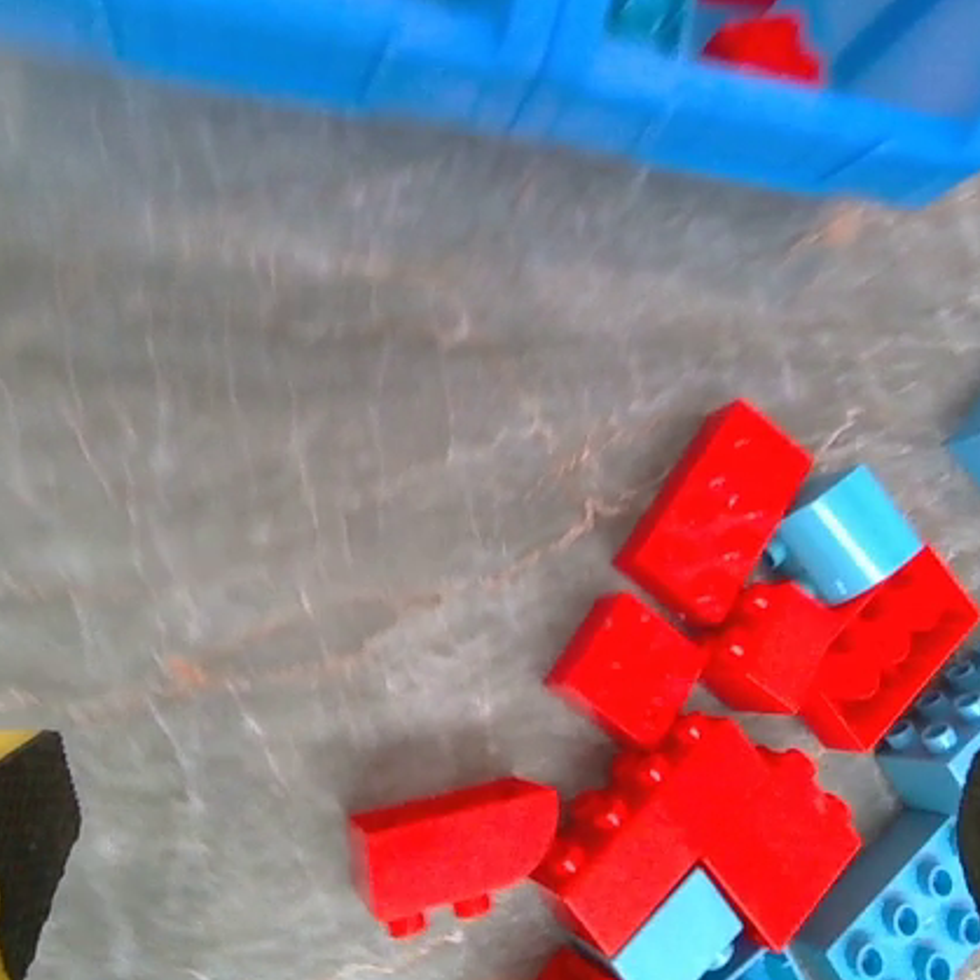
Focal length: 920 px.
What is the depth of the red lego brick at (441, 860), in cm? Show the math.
Actual size ≈ 4.8 cm
Opposite edges: (357, 881), (555, 833)
Size in pixels = √((555 - 357)² + (881 - 833)²) = 204 px
Depth = focal length · actual size / size in pixels = 920 · 4.8 / 204 = 21.6 cm
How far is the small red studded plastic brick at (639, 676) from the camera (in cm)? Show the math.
Actual size ≈ 3.5 cm
Opposite edges: (575, 634), (682, 705)
Size in pixels = √((682 - 575)² + (705 - 634)²) = 128 px
Depth = focal length · actual size / size in pixels = 920 · 3.5 / 128 = 25.2 cm
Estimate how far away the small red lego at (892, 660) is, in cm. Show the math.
Actual size ≈ 2.9 cm
Opposite edges: (850, 623), (924, 688)
Size in pixels = √((924 - 850)² + (688 - 623)²) = 98 px
Depth = focal length · actual size / size in pixels = 920 · 2.9 / 98 = 27.2 cm
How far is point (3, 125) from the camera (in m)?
0.253
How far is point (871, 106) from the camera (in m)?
0.278
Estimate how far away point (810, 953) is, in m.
0.257
